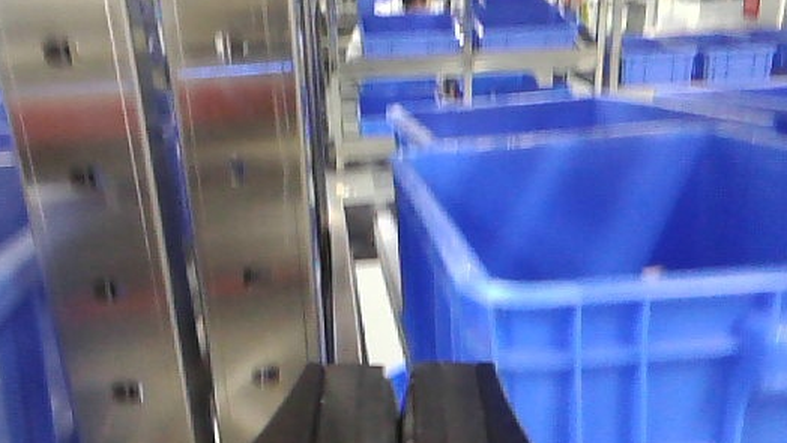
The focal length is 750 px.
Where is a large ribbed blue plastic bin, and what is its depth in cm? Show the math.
Location: (541, 113)
Edge pixels: (535, 93), (539, 132)
Apparent span = sqrt((539 - 535)**2 + (132 - 93)**2) = 39 px
Real span ~ 6.3 cm
Depth = focal length * real span / apparent span = 750 * 6.3 / 39 = 121.2 cm
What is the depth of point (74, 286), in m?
0.299
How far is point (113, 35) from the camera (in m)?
0.270
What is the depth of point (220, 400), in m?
0.334
